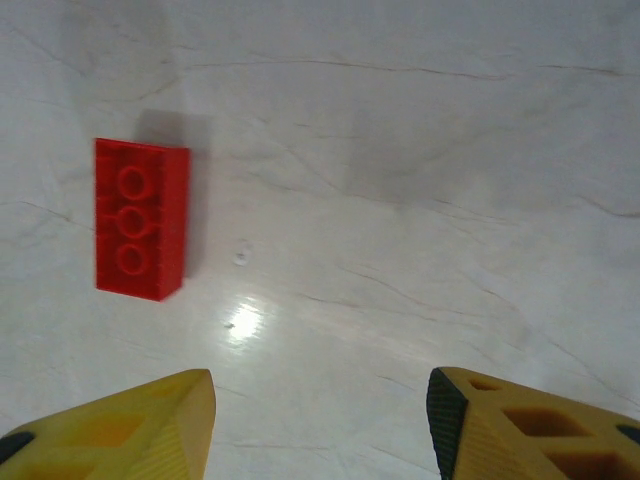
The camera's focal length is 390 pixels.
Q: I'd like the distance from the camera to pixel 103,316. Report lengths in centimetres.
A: 19.8 centimetres
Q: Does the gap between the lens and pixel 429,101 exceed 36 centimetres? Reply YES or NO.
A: NO
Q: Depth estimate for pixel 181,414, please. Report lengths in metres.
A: 0.072 metres
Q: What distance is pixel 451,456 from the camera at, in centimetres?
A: 8.0 centimetres
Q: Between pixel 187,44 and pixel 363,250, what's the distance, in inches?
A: 4.4 inches
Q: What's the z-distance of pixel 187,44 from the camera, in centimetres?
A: 16.1 centimetres
